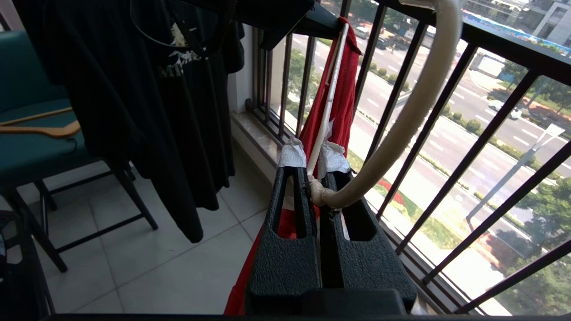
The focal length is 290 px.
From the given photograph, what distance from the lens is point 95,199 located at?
1.36 m

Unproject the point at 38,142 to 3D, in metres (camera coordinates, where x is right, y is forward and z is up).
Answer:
(-0.740, 0.854, 0.062)

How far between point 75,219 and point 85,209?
0.05 meters

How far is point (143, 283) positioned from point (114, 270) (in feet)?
0.45

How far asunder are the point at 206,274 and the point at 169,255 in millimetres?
184

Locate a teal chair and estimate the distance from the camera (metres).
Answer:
(35, 147), 0.841 metres

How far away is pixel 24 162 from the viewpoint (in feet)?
2.65

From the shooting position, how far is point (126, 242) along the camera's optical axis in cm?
124.1

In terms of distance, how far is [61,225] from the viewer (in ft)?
4.14

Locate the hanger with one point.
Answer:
(415, 102)

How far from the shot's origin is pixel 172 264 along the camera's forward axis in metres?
1.19

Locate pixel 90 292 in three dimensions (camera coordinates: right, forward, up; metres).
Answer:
(-0.753, 1.103, -0.490)

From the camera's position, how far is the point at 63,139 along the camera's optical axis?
2.849 ft

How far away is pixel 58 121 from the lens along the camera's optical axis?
0.91 metres

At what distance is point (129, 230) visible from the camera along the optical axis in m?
1.28
